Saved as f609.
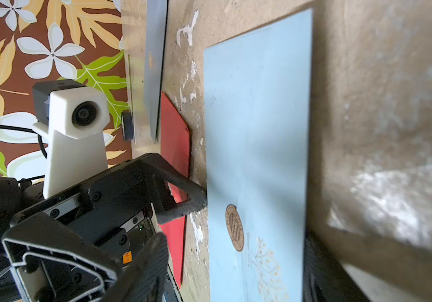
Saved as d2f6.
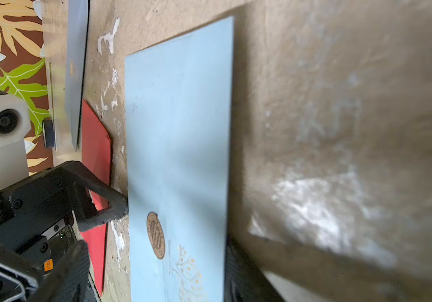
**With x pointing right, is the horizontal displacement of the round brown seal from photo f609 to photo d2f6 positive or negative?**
Negative

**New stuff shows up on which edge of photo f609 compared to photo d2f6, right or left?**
Left

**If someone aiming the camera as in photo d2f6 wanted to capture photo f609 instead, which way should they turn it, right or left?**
Left

